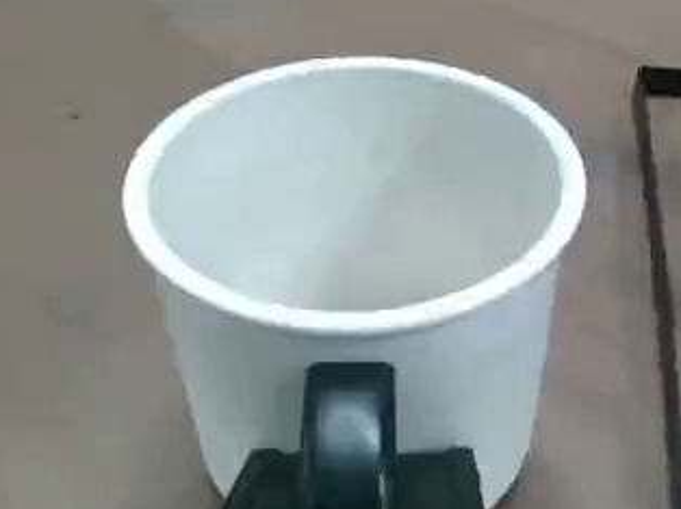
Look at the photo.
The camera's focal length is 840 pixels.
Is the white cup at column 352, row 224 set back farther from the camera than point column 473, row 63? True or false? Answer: false
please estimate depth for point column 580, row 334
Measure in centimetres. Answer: 26 centimetres
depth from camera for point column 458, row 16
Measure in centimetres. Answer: 43 centimetres
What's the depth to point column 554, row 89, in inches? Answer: 15 inches
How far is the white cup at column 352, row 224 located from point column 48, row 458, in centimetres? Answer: 11 centimetres
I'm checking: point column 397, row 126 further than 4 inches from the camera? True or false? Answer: true
